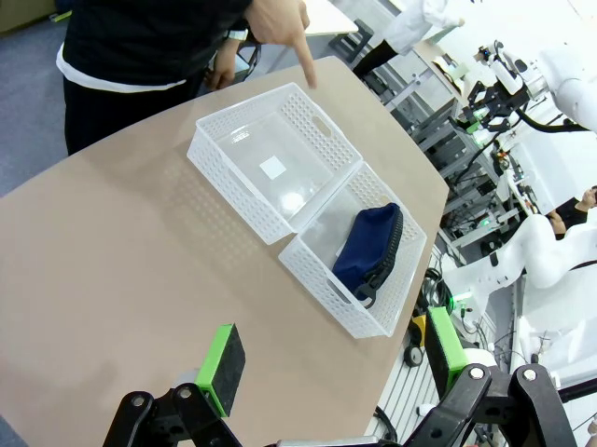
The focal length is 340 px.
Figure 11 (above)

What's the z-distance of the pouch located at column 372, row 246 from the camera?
~57 cm
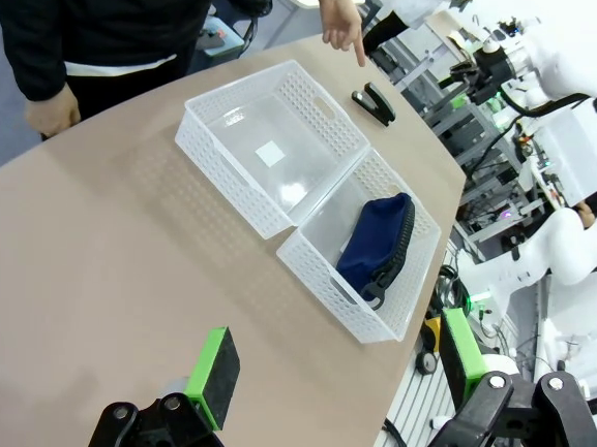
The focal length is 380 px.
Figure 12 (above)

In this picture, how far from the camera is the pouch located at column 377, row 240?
~57 cm
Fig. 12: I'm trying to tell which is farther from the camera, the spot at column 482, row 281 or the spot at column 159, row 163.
the spot at column 482, row 281
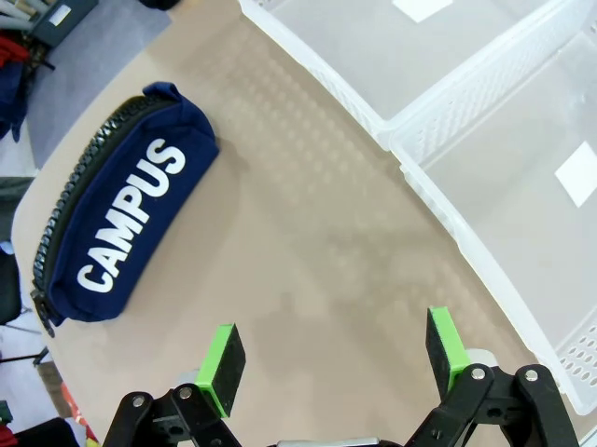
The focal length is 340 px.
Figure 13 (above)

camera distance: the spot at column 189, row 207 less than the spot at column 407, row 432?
no
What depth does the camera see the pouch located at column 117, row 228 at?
~26 cm
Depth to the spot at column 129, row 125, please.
~21 cm
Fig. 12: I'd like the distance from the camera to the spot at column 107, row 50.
~52 cm
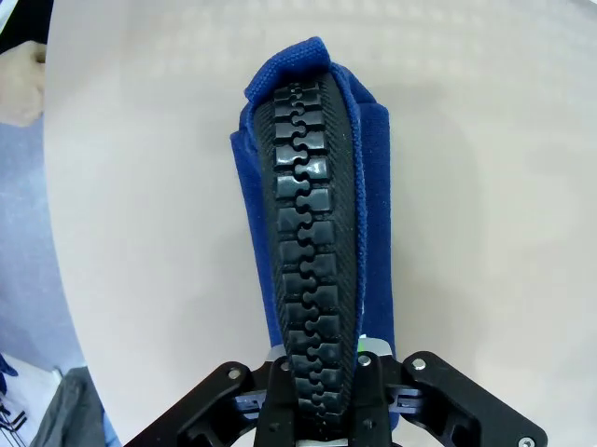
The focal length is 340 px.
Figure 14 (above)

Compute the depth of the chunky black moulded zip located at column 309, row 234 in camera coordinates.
~7 cm
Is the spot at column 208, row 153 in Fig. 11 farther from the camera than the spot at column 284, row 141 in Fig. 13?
yes
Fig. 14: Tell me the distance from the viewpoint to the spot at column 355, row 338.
~8 cm
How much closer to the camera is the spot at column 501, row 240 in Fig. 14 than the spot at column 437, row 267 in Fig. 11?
87 cm
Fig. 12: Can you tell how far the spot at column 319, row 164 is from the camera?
~66 cm
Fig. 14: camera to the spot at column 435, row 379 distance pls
~9 cm
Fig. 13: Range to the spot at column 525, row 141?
~22 cm
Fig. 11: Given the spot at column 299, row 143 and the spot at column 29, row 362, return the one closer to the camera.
the spot at column 29, row 362
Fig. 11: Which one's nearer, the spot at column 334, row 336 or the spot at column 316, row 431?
the spot at column 316, row 431
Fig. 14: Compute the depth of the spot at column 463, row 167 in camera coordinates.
~16 cm
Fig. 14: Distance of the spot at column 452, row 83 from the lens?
~15 cm
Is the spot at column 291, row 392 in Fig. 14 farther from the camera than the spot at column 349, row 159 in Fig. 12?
no
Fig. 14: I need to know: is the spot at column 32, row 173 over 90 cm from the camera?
yes
